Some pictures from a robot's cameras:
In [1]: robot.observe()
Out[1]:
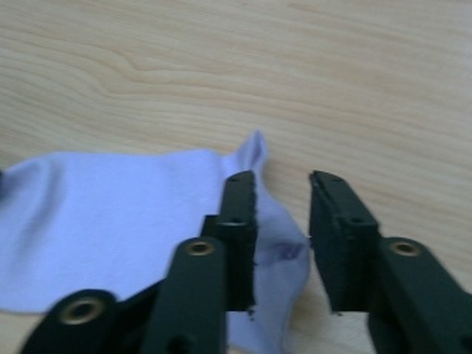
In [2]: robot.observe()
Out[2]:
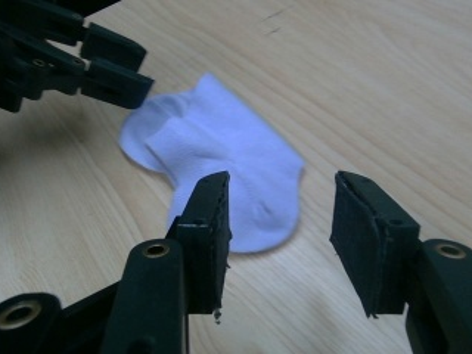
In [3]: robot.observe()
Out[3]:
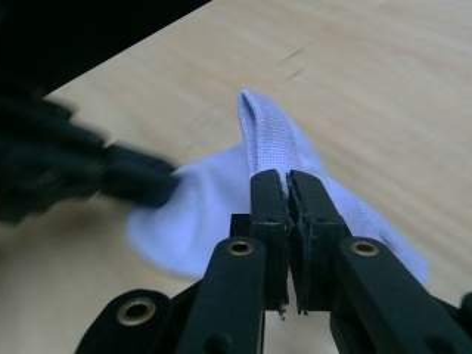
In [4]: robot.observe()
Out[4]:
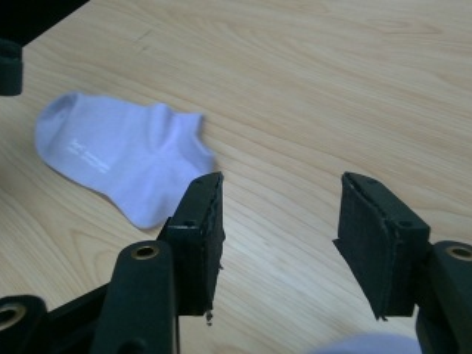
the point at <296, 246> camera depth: 17.6 centimeters.
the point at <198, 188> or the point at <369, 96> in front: The point at <198, 188>.
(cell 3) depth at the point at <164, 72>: 28.3 centimeters.
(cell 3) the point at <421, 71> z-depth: 21.5 centimeters.
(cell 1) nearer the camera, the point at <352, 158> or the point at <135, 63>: The point at <352, 158>.
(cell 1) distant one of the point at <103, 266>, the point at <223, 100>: The point at <223, 100>.
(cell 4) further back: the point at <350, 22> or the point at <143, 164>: The point at <350, 22>.
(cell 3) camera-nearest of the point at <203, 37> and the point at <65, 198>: The point at <65, 198>.
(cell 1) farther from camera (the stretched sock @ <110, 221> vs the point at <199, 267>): The stretched sock @ <110, 221>.
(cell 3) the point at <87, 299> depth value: 16.8 centimeters.
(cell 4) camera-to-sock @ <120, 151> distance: 24.9 centimeters.
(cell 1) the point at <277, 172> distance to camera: 16.1 centimeters.
